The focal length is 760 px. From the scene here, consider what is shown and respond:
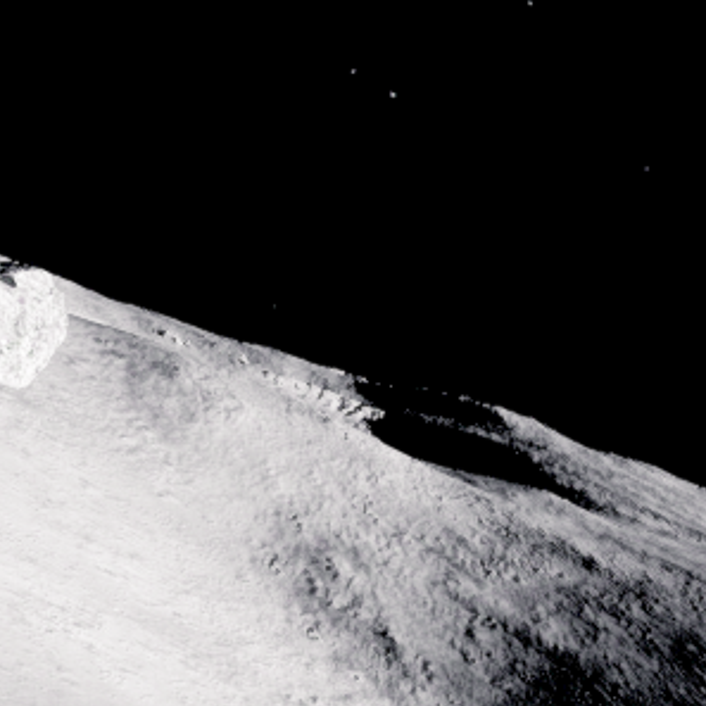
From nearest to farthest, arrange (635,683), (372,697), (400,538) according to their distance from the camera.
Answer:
(372,697) → (635,683) → (400,538)

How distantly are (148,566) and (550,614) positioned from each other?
3704 cm

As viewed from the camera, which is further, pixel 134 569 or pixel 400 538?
pixel 400 538

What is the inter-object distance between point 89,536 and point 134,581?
3458mm

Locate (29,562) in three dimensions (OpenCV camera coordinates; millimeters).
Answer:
(-10631, 7262, 26268)

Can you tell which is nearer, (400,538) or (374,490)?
(400,538)

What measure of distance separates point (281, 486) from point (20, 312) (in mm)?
24210

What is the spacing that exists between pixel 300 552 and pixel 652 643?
31.1 metres

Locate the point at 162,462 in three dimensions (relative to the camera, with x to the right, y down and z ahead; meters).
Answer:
(-13.85, 8.80, 58.80)

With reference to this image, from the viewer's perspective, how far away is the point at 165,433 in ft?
209

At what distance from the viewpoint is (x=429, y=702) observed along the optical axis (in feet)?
139

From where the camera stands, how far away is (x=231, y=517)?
5708 centimetres

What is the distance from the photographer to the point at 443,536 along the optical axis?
7385 cm

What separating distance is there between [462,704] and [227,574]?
17.0 metres

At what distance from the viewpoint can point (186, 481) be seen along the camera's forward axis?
5833 centimetres

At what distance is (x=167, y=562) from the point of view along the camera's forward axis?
43080 millimetres

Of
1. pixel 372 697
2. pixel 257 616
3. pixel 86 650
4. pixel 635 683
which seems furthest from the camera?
pixel 635 683

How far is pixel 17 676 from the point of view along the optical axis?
59.6ft

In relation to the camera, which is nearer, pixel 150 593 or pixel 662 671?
pixel 150 593

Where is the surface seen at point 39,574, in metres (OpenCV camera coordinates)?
(-10.21, 7.57, 25.87)

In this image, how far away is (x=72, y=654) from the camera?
70.6ft

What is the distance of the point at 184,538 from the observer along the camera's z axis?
161 feet

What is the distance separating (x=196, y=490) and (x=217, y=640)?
24228mm
